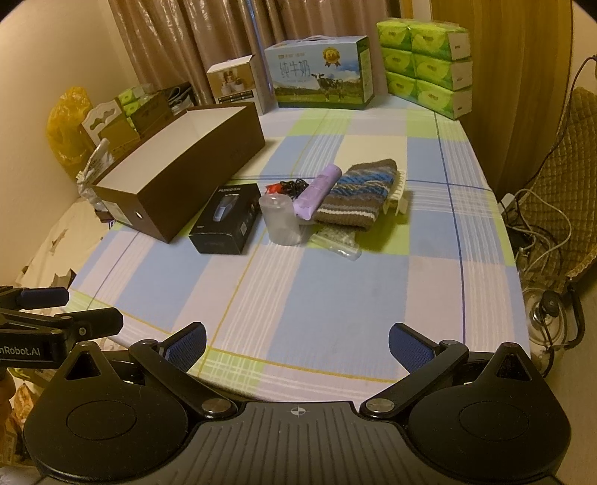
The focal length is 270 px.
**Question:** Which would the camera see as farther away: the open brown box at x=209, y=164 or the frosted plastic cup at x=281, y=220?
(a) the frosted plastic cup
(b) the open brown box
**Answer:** (b)

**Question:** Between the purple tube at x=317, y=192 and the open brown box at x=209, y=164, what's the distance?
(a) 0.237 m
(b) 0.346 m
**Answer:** (a)

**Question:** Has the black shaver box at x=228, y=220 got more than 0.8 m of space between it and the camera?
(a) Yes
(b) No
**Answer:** (b)

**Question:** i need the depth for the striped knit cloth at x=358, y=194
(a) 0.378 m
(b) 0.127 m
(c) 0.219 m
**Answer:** (a)

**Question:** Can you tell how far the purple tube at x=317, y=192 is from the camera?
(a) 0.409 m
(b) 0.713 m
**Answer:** (a)

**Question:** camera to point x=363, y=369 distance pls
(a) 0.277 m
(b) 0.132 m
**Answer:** (a)

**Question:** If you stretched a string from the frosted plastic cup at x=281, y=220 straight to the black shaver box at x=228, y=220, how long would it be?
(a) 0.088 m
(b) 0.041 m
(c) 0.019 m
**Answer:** (a)

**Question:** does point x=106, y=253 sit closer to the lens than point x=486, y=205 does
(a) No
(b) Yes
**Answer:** (a)

